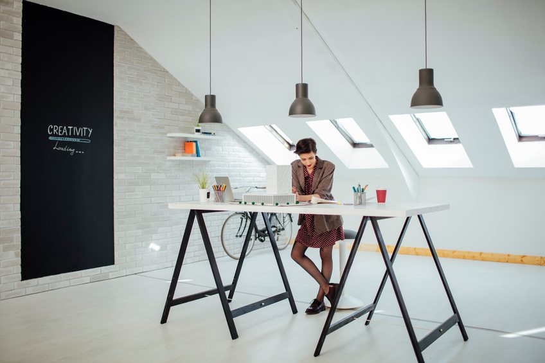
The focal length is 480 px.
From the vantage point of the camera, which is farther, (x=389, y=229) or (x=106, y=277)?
(x=389, y=229)

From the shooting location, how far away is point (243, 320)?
148 inches

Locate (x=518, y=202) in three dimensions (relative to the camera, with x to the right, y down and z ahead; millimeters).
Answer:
(3019, 260, 5875)

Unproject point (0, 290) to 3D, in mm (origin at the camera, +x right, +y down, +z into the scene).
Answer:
(-2526, 1010, 4449)

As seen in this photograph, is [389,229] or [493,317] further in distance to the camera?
[389,229]

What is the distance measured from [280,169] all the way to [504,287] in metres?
2.80

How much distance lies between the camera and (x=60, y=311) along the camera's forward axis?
404 cm

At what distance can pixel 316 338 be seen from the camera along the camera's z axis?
130 inches

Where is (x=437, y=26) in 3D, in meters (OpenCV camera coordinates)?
(1.42, -1.34, 4.12)

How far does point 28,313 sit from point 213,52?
328cm

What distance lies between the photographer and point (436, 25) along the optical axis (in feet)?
13.5

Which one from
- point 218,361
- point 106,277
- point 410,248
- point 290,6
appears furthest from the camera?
point 410,248

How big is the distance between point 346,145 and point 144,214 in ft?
10.0

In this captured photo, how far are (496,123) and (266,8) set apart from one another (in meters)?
2.73

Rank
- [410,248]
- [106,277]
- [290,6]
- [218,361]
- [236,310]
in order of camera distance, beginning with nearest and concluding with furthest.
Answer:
1. [218,361]
2. [236,310]
3. [290,6]
4. [106,277]
5. [410,248]

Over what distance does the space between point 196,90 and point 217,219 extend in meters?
1.78

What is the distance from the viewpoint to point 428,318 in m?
3.69

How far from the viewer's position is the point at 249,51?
17.3ft

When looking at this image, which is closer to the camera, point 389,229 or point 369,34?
point 369,34

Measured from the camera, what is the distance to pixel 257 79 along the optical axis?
5.71m

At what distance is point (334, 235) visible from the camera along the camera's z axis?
3.73 m

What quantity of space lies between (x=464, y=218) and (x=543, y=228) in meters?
0.91

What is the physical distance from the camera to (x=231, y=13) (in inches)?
187
